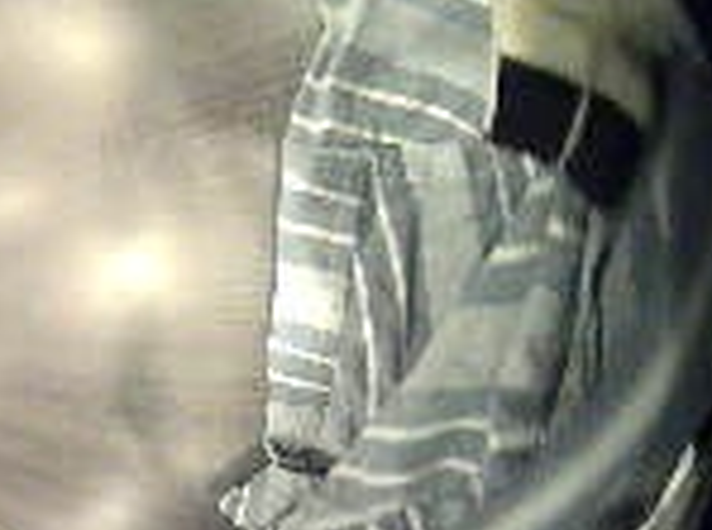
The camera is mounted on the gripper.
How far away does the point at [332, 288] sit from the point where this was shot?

Estimated at 13.5cm.

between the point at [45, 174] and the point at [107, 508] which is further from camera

Farther: the point at [107, 508]

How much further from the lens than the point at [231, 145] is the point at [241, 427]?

My estimate is 3.0cm.

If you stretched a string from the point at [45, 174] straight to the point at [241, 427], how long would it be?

About 16.0cm.

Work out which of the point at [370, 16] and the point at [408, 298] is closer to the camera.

Looks like the point at [370, 16].

